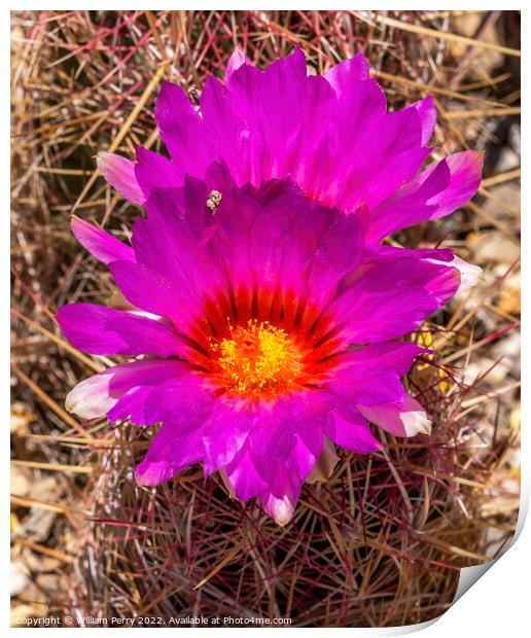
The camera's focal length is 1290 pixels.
Operator: width of the flower center at (257, 360)?
Robot: About 1.8 centimetres.
Operator: camera to the flower center at (257, 360) distance pls
Robot: About 25.8 centimetres.
Operator: Please tell me the depth of the magenta petal at (391, 296) as seen from the camera.
Robot: About 24.6 centimetres.
